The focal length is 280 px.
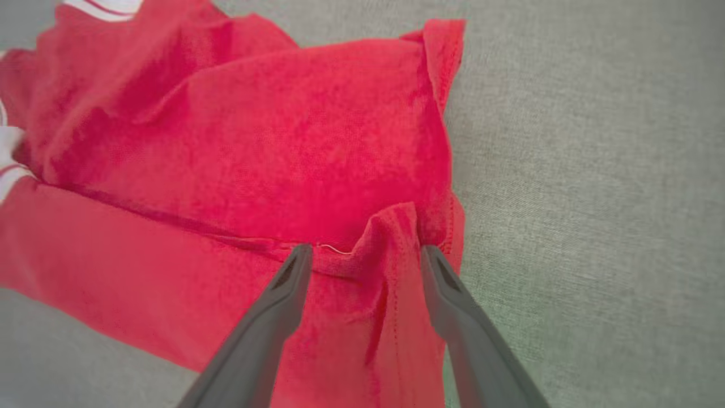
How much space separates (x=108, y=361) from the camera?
170mm

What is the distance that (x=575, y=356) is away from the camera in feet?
0.415

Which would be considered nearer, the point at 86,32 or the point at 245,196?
the point at 245,196

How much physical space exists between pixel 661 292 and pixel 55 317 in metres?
0.363

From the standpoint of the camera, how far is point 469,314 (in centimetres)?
7.5

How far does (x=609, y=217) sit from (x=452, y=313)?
0.118 meters

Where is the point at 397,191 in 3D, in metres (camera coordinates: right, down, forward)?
(0.018, -0.006, 0.137)

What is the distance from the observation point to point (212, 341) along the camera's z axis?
0.144 metres

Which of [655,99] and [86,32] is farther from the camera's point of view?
[86,32]

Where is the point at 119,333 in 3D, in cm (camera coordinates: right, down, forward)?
(-14.5, 7.7, 16.2)

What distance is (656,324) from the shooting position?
124 millimetres

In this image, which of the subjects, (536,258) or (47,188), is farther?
(47,188)

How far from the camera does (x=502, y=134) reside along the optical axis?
0.152 meters

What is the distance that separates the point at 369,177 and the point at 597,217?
115 millimetres

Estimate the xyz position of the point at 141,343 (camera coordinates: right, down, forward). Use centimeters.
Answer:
(-12.8, 8.1, 15.9)

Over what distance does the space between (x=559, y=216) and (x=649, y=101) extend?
8.8cm

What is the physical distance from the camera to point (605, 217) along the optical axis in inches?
5.37

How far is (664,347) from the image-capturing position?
122 millimetres

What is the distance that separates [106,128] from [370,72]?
0.178 meters

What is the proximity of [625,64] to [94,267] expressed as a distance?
1.111ft

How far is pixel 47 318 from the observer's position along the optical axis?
0.186 meters
